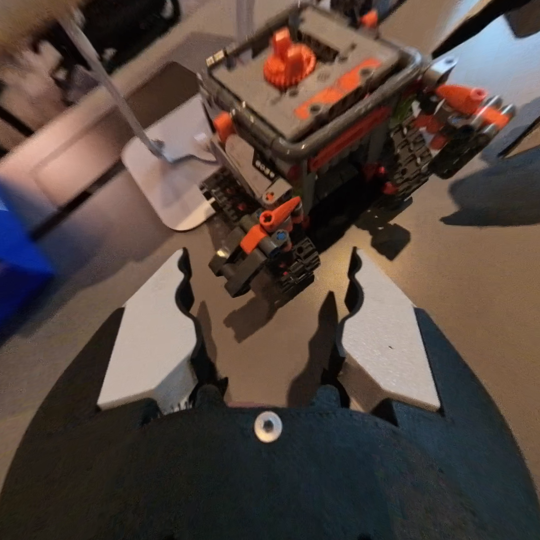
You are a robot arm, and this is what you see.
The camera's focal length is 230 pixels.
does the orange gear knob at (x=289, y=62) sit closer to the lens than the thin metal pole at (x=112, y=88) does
Yes
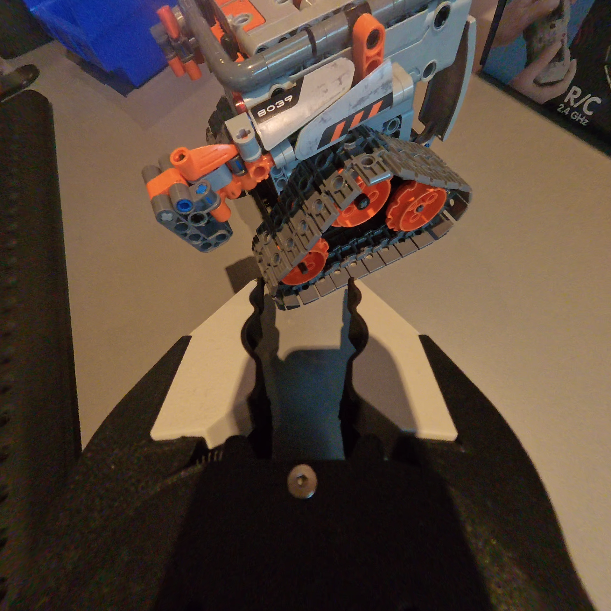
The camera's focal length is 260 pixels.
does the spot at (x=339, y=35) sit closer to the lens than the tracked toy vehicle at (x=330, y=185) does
Yes
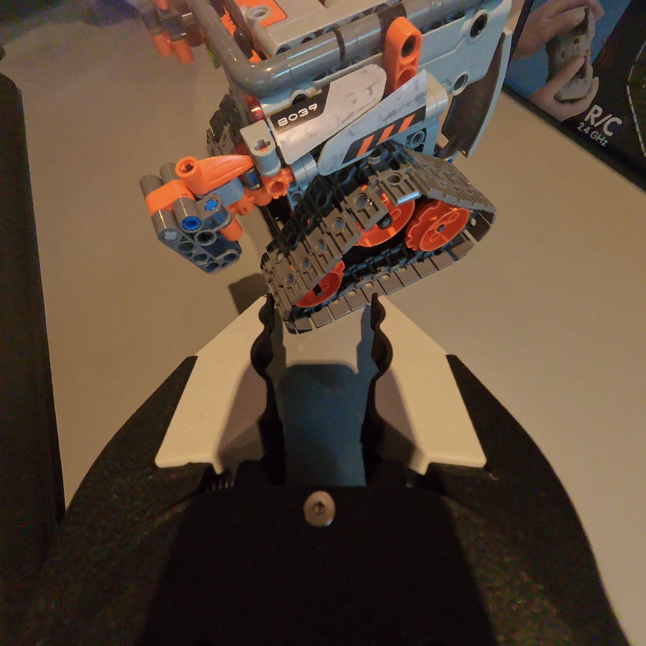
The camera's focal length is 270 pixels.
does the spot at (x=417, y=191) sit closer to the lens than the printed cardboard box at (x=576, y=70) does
Yes
